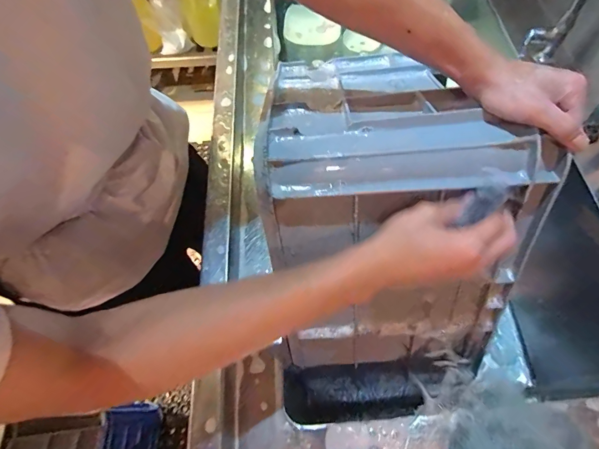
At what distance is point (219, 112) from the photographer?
602mm

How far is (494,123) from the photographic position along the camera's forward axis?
0.335 meters

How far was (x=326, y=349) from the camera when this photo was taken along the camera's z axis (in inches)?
22.19

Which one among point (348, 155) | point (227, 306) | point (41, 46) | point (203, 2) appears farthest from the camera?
point (203, 2)

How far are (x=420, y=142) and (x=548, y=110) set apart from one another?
0.113 metres

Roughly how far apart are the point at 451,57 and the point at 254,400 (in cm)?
44.4

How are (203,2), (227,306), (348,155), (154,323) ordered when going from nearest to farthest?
(154,323), (227,306), (348,155), (203,2)

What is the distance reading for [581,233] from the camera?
0.546m

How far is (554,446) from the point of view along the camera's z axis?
0.379m

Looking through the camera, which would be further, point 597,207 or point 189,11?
point 189,11

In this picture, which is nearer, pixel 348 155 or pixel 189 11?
pixel 348 155

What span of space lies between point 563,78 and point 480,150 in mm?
93

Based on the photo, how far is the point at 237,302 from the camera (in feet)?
1.031

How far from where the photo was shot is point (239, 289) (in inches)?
12.56

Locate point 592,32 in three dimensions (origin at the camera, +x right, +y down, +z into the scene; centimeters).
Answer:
(54.5, -35.8, 60.4)

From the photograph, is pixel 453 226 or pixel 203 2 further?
pixel 203 2

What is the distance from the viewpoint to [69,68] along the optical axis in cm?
25.2

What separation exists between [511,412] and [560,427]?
0.055 m

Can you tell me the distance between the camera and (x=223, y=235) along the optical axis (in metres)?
0.494

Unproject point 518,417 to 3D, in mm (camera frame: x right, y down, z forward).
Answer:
(266, 234, 400)

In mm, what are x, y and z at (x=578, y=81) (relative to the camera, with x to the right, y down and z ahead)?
(259, -133, 302)

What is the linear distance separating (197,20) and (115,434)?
1.651 meters

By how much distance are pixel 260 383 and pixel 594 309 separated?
0.565 metres
